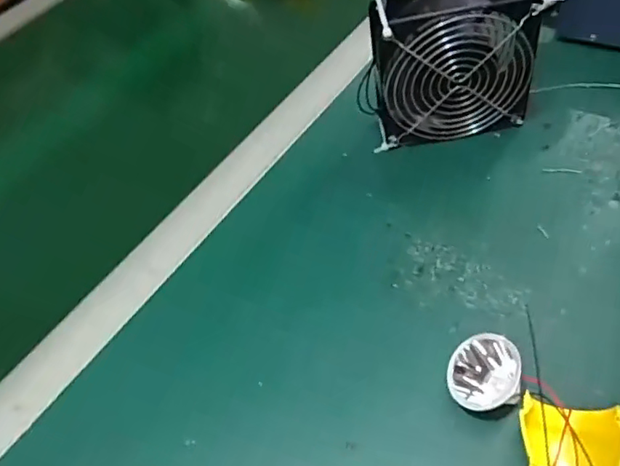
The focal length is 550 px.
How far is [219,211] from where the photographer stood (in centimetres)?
45.3

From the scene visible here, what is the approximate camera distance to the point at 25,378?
39.6 centimetres

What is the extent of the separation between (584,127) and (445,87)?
0.419ft

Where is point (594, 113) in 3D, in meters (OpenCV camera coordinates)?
(0.242, -0.101, 0.442)

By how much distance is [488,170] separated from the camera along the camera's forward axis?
17.00 inches

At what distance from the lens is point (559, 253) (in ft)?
1.24

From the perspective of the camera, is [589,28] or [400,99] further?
[589,28]

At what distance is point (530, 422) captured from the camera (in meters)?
0.30

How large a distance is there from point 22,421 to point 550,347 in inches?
13.38

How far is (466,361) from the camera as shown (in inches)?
12.64

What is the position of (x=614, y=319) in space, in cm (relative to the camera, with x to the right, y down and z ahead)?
(19.5, 5.5, 34.3)

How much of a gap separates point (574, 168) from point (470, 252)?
11.5 centimetres

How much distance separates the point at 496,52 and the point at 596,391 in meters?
0.24

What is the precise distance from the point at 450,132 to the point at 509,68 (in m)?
0.07

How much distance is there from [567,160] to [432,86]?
125 mm

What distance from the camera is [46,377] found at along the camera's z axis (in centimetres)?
39.5

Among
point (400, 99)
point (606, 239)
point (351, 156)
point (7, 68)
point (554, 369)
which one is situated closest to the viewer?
point (554, 369)

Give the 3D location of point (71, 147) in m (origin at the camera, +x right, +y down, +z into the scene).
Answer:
(-0.361, -0.133, 0.869)

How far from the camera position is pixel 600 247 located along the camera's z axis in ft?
1.23

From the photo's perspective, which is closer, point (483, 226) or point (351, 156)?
point (483, 226)

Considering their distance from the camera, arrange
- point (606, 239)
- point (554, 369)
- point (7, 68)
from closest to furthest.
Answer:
1. point (554, 369)
2. point (606, 239)
3. point (7, 68)

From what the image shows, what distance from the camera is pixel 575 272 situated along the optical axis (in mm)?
368

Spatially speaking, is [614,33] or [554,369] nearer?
[554,369]
